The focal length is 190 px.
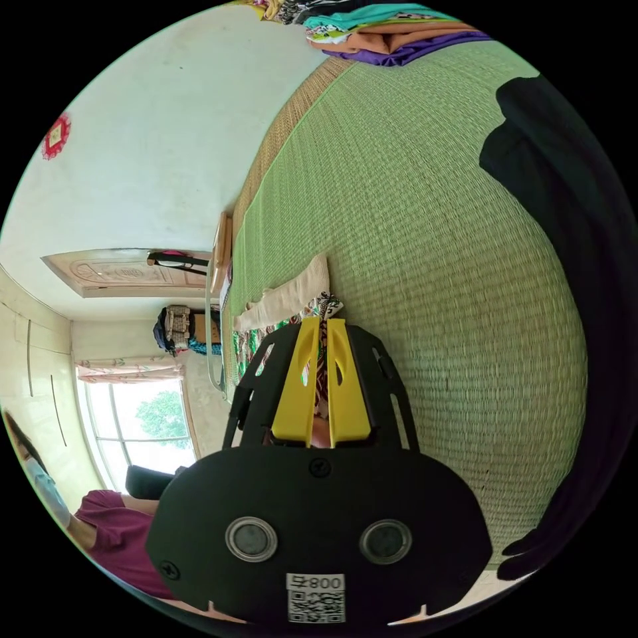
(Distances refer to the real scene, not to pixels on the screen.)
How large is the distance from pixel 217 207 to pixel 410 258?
1147 millimetres

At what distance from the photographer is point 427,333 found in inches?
5.42

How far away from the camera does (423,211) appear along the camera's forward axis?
5.20 inches

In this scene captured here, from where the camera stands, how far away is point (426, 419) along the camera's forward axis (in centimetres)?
13.2

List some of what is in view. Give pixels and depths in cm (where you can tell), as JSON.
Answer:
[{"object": "black garment", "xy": [565, 199]}, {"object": "floral t-shirt", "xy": [286, 299], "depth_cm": 30.8}]

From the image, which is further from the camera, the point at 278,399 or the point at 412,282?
the point at 412,282

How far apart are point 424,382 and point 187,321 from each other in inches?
105.08

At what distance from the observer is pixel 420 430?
0.135m

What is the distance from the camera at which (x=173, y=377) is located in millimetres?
2397

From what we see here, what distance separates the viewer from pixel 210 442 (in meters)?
2.568

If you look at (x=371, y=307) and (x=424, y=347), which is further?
(x=371, y=307)

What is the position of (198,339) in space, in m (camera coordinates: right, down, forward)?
(-1.713, 0.206, 2.242)

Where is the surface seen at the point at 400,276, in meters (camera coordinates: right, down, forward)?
(0.071, -0.044, 0.158)

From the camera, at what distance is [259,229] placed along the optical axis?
0.488 metres

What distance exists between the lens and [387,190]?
0.520 feet

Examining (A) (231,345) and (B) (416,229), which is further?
(A) (231,345)

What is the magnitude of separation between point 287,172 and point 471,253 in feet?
1.435

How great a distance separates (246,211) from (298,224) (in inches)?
19.16
